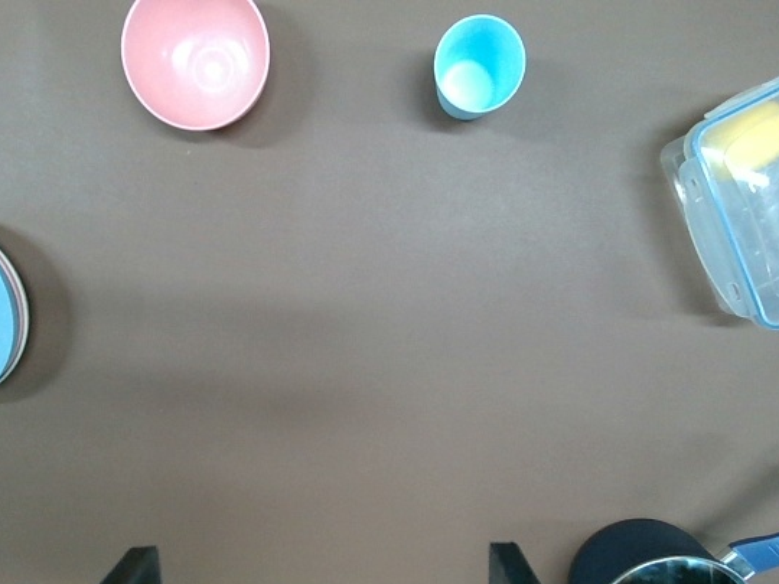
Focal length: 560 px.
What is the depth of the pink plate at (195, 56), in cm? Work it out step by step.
Actual span ≈ 13.6 cm
Edges: (123, 64), (269, 64)
Apparent span = 269 - 123 = 146 px
Depth = focal length × actual span / apparent span = 560 × 13.6 / 146 = 52.2 cm
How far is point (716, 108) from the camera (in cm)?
49.3
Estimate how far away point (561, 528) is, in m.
0.624
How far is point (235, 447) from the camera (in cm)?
62.2
